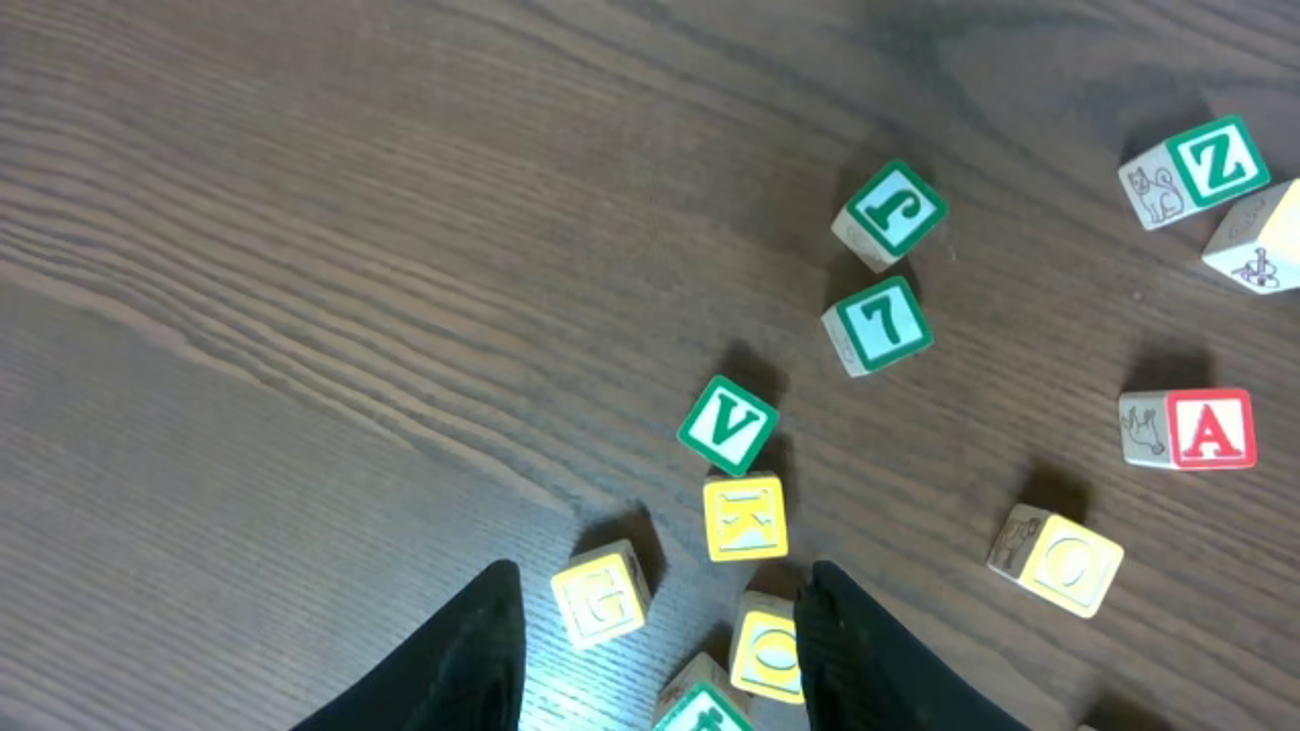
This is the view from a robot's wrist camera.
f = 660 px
Prompt: Is a gripper opening of 5 centimeters too small to fit around the yellow block at pixel (742,500)?
Response: No

Prompt: I'm curious, is the yellow-edged block at pixel (602,591) narrower than 2 centimeters?
Response: No

Prompt: Could you work out how the yellow-edged block at pixel (602,591) must move to reach the yellow block at pixel (742,500), in terms of the camera's left/right, up/down and forward/back?
Response: 5.4 centimeters right / 3.6 centimeters up / 0.2 centimeters back

